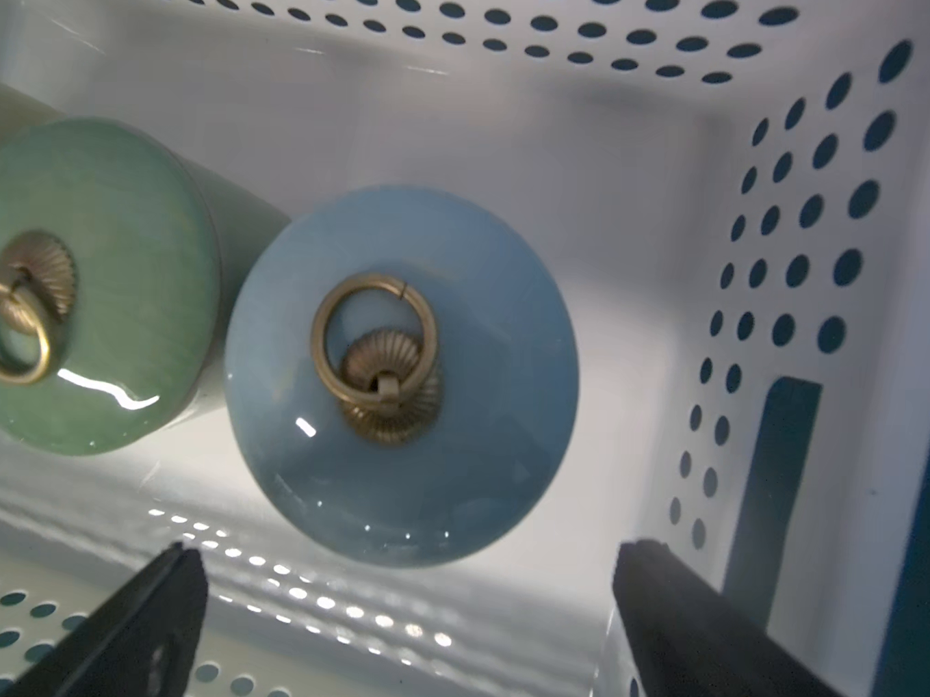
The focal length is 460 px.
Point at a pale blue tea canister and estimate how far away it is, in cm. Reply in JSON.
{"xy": [404, 366], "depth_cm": 8.7}
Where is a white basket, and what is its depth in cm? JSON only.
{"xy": [477, 651], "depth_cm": 18.7}
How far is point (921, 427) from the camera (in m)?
0.097
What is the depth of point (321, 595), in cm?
19.5
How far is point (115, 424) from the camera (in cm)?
11.1
